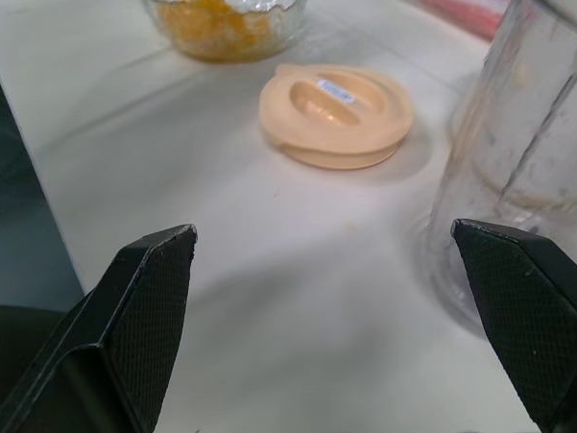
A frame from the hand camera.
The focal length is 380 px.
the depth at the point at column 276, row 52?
Roughly 40.5 cm
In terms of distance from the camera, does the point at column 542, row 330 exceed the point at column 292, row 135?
Nope
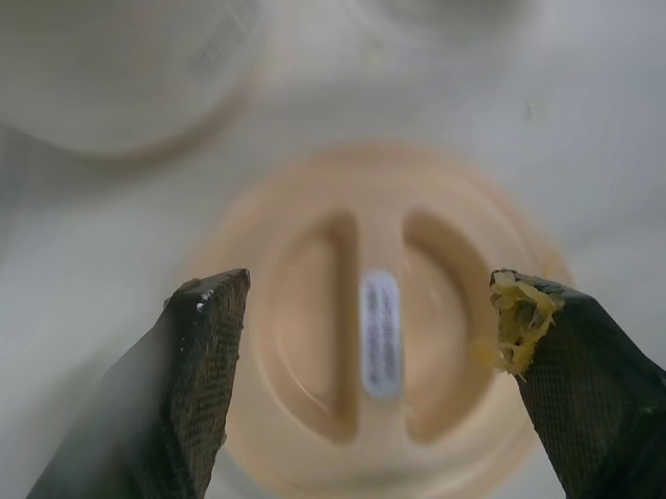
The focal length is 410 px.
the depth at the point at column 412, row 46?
Roughly 18.8 cm
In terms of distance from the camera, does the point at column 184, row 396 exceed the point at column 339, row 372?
Nope
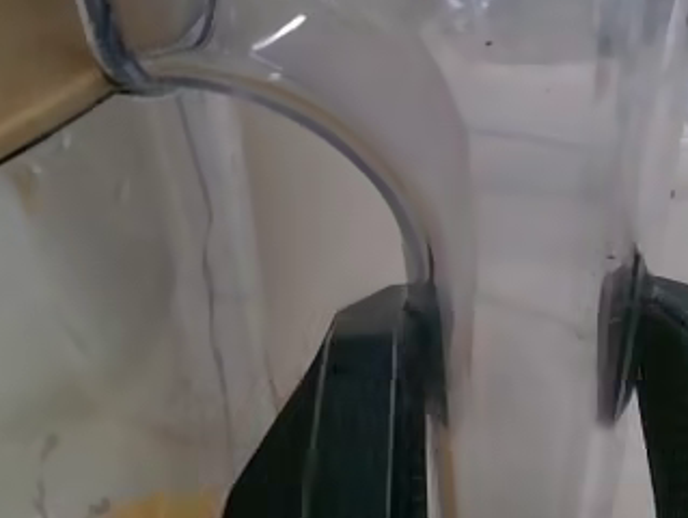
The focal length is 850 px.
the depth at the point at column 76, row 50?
Roughly 8.3 cm
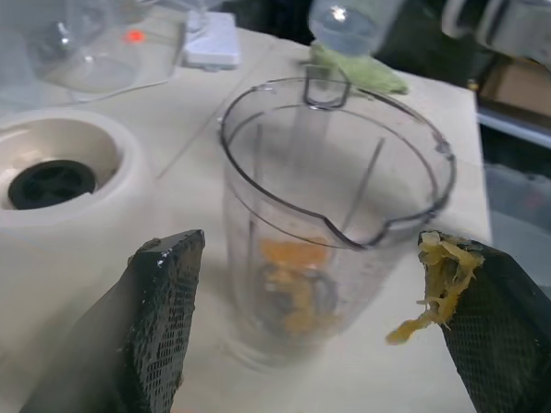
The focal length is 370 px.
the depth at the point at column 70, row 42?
Roughly 49.0 cm
